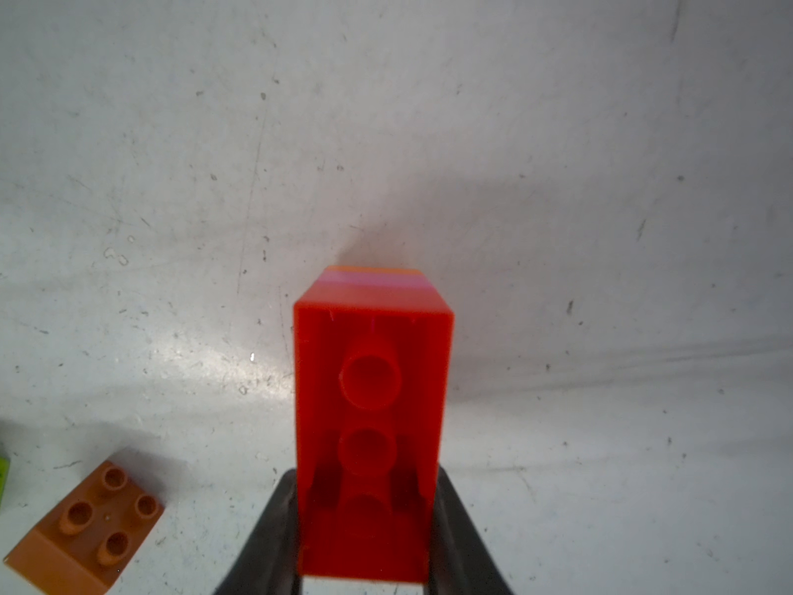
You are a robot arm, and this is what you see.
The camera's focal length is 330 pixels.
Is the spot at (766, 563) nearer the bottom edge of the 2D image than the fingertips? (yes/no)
yes

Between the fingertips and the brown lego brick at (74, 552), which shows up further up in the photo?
the fingertips

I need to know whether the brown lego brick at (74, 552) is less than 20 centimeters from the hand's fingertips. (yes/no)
yes

